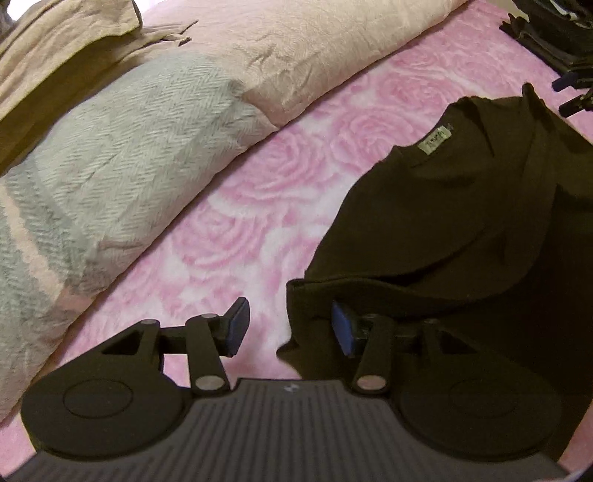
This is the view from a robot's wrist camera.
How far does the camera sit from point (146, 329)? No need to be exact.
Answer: 8 cm.
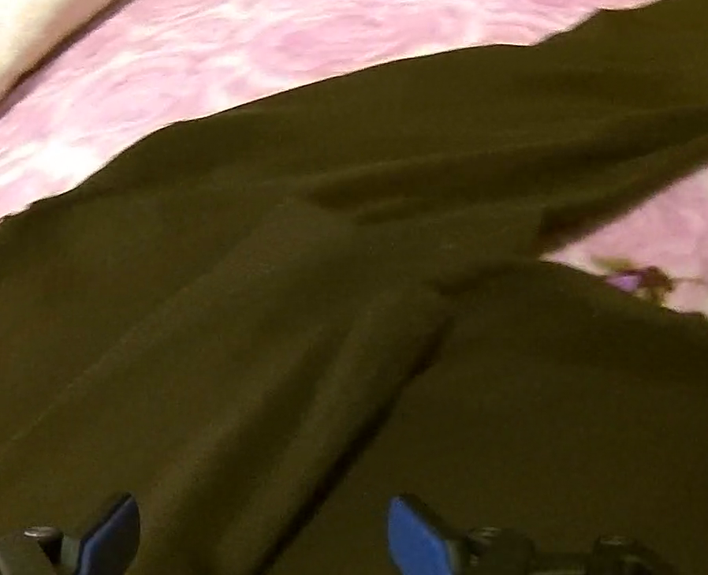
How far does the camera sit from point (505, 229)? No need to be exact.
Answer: 24 cm.
